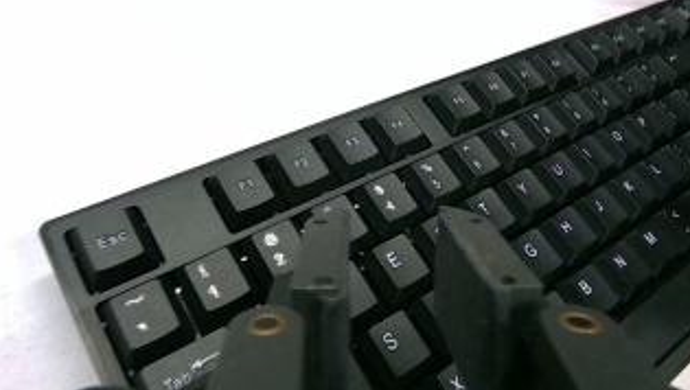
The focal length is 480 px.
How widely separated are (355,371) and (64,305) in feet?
0.273

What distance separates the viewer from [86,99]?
169 millimetres

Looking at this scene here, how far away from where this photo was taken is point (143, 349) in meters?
0.112

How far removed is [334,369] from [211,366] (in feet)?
0.152

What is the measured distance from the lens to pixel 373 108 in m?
0.168

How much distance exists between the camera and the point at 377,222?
5.68 inches

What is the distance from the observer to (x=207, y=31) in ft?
0.653

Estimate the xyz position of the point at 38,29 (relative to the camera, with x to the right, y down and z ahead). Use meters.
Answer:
(-0.114, -0.062, 0.181)

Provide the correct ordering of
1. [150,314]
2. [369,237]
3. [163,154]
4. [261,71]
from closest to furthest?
[150,314], [369,237], [163,154], [261,71]

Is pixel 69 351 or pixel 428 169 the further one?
pixel 428 169

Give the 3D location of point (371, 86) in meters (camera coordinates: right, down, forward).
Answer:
(0.011, -0.046, 0.203)

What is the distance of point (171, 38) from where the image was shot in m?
0.193

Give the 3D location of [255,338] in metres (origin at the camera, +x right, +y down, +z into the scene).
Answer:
(-0.013, 0.021, 0.068)

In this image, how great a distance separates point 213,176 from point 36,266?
5.7 cm

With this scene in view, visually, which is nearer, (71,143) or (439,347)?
(439,347)

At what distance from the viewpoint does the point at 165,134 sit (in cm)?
16.9

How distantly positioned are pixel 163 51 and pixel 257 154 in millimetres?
74

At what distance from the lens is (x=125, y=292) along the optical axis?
0.117 metres

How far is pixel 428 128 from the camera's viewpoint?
0.557 feet

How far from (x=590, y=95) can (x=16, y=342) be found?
0.710 feet

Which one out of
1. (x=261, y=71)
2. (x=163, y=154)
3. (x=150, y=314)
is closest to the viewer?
(x=150, y=314)

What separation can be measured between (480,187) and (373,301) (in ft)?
0.197

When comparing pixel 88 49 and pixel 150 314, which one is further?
pixel 88 49
